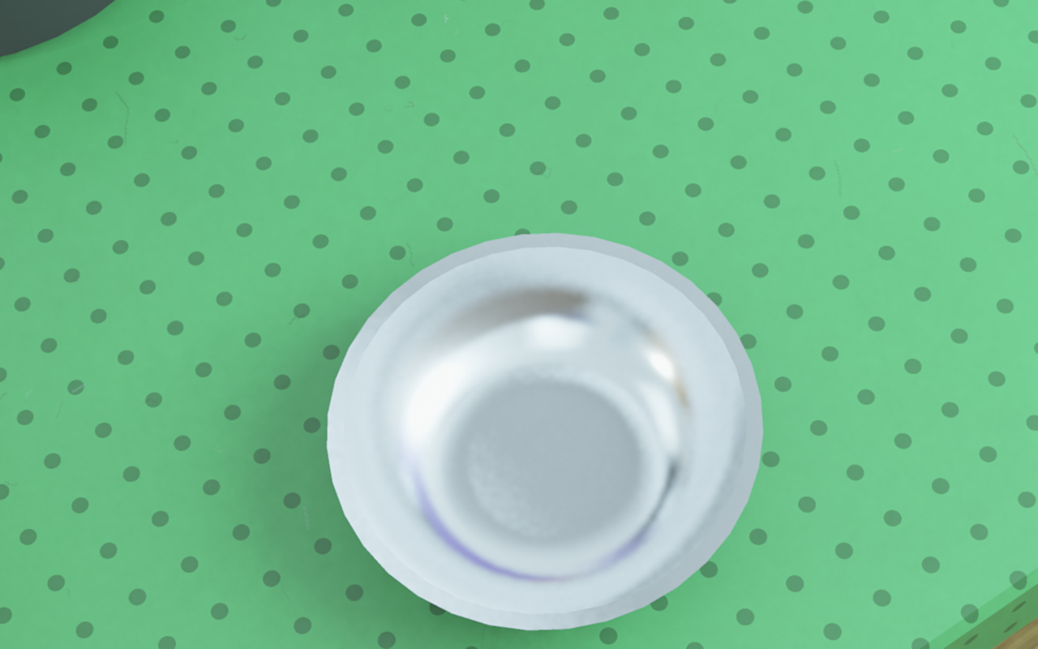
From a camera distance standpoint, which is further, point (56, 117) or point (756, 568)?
point (56, 117)

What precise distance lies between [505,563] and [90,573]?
8.0 cm

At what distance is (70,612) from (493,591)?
0.081 meters

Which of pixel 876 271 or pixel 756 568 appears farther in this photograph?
pixel 876 271

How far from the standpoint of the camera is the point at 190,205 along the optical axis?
0.463 meters

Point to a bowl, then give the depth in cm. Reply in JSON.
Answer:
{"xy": [545, 431], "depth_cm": 43.1}

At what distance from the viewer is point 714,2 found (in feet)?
1.572

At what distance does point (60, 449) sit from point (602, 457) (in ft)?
0.349

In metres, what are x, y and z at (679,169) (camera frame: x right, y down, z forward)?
(0.033, -0.032, 0.460)

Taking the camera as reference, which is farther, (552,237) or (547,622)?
(552,237)

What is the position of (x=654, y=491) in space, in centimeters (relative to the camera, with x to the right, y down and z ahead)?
(2.6, 3.1, 42.3)

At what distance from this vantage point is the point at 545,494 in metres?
0.425

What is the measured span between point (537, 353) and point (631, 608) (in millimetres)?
64

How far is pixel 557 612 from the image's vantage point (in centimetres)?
39.6

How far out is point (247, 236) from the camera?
1.506 ft

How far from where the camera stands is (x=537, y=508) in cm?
42.3

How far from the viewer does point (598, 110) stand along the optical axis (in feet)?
1.536

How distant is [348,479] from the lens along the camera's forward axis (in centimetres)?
40.9
